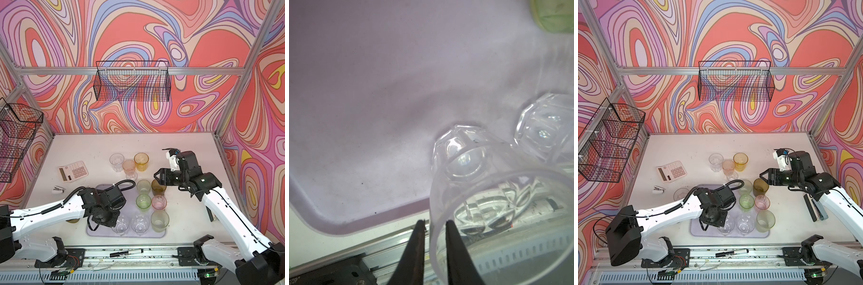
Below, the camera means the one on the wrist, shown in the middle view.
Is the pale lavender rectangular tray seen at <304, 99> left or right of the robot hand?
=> left
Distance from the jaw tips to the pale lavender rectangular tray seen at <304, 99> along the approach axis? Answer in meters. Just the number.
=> 0.067
